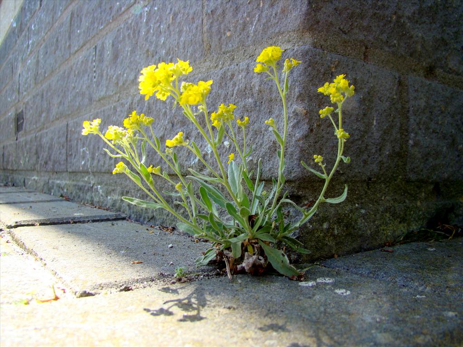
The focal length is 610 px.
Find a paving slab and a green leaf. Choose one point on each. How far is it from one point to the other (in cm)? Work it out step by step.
Paving slab: pixel (110, 254), depth ≈ 60.1 cm
Green leaf: pixel (142, 203), depth ≈ 57.3 cm
Difference in the image plane ≈ 6.4 cm
Depth difference = 60.1 - 57.3 = 2.8 cm
Straight-line distance = √(difference in the image plane² + depth difference²) = √(6.4² + 2.8²) = 7.0 cm
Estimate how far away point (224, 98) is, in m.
0.668
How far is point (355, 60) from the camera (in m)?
0.623
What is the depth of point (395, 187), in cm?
66.3
